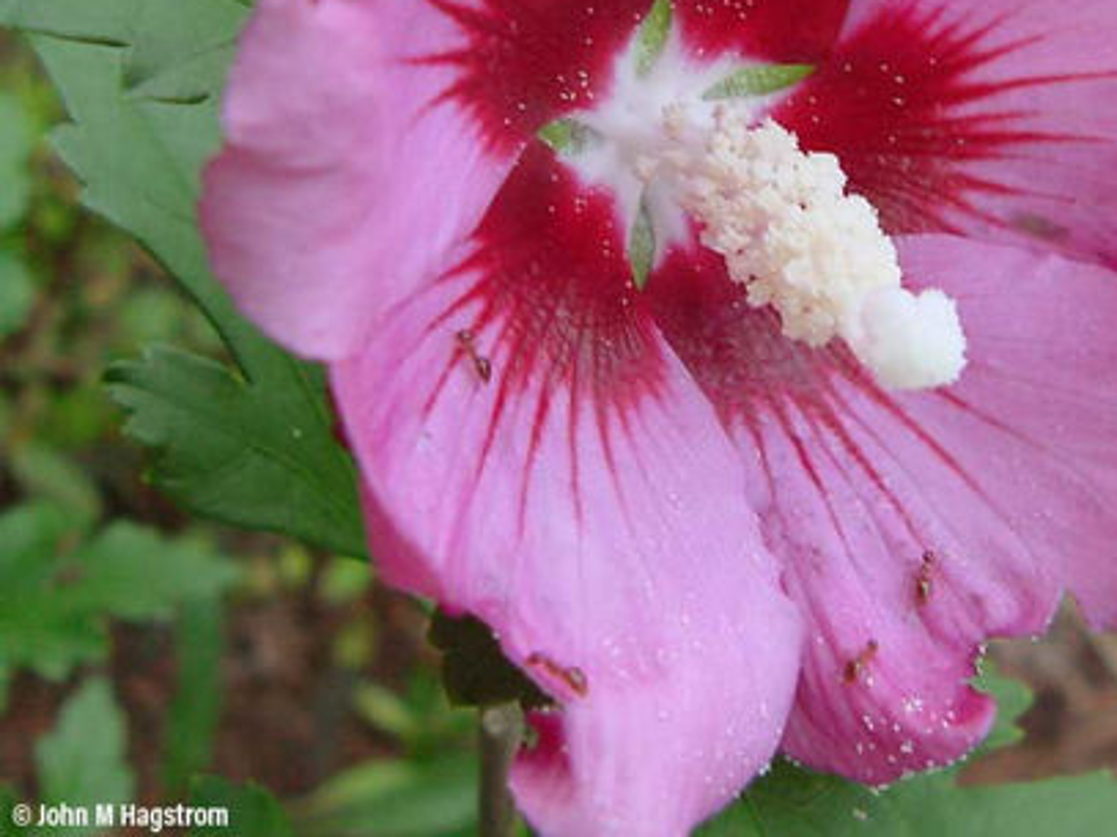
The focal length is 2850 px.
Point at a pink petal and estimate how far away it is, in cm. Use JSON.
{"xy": [857, 533], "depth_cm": 19.7}
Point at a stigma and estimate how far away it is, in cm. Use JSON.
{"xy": [802, 242], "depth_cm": 19.6}
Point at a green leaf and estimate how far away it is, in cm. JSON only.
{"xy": [179, 391], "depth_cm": 21.4}
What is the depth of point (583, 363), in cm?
19.5
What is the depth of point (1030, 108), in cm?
20.4
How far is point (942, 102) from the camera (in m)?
0.21
